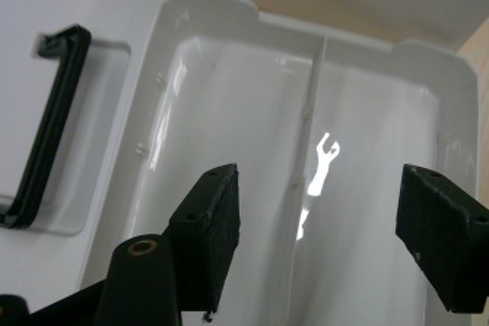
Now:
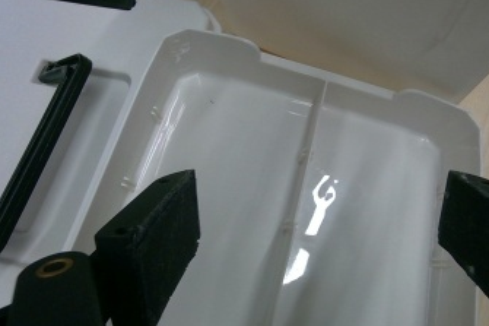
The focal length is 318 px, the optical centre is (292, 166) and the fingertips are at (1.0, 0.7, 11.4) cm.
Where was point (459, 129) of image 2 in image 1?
[457, 78]
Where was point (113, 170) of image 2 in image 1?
[128, 139]
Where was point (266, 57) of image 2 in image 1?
[265, 17]
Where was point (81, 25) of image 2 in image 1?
out of view
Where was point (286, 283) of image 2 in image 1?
[300, 238]
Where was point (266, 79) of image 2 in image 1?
[265, 39]
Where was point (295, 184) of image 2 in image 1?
[301, 141]
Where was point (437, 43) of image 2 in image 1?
out of view
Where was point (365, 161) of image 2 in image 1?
[367, 115]
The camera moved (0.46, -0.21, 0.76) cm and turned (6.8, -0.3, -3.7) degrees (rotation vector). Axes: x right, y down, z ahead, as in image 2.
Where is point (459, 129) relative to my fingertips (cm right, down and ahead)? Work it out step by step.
Same point in image 1: (457, 78)
Lens distortion: small
Corrected for the turn = (457, 78) rotated by (-6.8, 0.3, 3.7) degrees = (459, 128)
Parallax in y = 128 - 129 = -1 px, too small to triangulate
Depth: about 17.4 cm
Right of the camera = (x - centre x) * depth / focal length = (459 - 292) * 17.4 / 318 = 9.1 cm
Down from the camera = (y - centre y) * depth / focal length = (129 - 166) * 17.4 / 318 = -2.0 cm
From the fingertips = (right, down, depth) - fingertips = (9.1, -2.0, 17.4) - (1.0, 0.7, 11.4) = (8.1, -2.7, 6.0) cm
Is that point where the fingertips would close? no
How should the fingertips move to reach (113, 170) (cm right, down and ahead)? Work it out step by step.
Same point in image 1: (128, 139)
Lens distortion: small
Corrected for the turn = (128, 139) rotated by (-6.8, 0.3, 3.7) degrees = (132, 166)
Parallax in x = 132 - 113 = 19 px
Pixels from centre = 132 - 292 = -160 px
Depth = (focal length * move right - pixels from centre * move ahead) / parallax = (318 * 0.46 - (-160) * 0.76) / 19 = (146.28 - (-121.6)) / 19 = 267.88 / 19 = 14.1 cm
Right of the camera = (x - centre x) * depth / focal length = (113 - 292) * 14.1 / 318 = -7.9 cm
Down from the camera = (y - centre y) * depth / focal length = (170 - 166) * 14.1 / 318 = 0.2 cm
From the fingertips = (right, down, depth) - fingertips = (-7.9, 0.2, 14.1) - (1.0, 0.7, 11.4) = (-8.9, -0.5, 2.7) cm
Is that point where the fingertips would close? no
